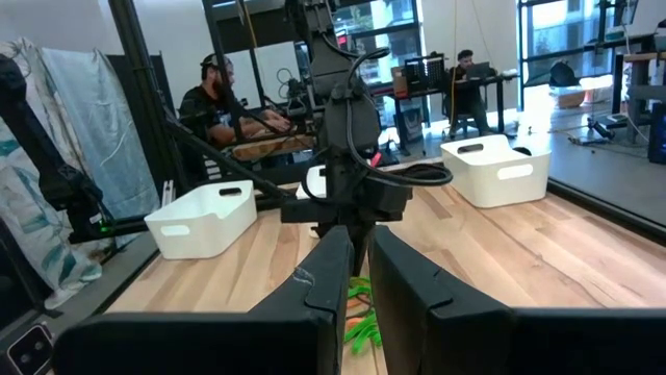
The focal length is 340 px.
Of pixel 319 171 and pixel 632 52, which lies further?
pixel 632 52

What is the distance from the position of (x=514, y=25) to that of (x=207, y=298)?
4.471 m

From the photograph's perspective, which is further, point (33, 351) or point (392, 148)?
point (392, 148)

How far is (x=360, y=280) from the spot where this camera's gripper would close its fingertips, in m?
0.342

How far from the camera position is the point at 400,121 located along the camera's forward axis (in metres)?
3.640

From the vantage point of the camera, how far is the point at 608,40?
309.9cm

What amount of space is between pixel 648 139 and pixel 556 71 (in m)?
1.652

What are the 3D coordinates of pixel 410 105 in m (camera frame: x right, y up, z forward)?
(0.849, 0.890, 3.669)

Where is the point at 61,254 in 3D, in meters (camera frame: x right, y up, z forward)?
(-1.270, -0.313, 1.579)

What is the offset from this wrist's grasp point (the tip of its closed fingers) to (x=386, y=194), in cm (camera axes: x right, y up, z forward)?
(5.1, 1.2, 27.6)

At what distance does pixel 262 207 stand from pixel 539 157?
557 millimetres

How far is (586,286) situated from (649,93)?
3163 millimetres

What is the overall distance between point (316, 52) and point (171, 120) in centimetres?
44.1

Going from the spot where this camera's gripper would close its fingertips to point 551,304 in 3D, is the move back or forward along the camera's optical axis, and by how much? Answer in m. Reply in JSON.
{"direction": "forward", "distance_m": 0.231}

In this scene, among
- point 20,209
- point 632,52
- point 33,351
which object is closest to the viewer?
point 33,351

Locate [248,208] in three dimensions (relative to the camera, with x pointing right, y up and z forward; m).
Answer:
(-0.169, -0.042, 0.686)

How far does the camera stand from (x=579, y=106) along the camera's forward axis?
3.896 m

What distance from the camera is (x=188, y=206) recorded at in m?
0.692

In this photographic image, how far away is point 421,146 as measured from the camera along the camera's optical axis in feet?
11.532

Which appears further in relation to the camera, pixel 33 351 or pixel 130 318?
pixel 33 351

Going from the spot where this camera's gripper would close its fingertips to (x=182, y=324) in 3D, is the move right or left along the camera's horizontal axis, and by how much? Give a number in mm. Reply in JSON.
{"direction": "left", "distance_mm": 26}

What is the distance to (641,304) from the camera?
0.319m

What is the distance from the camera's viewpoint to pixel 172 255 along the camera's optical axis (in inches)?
23.75

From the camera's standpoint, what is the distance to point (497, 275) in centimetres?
40.1

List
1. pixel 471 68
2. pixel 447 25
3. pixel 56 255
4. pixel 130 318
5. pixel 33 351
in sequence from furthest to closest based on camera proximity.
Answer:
pixel 447 25
pixel 471 68
pixel 56 255
pixel 33 351
pixel 130 318

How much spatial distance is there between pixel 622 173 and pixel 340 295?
316.7 centimetres

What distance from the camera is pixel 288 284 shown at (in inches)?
2.64
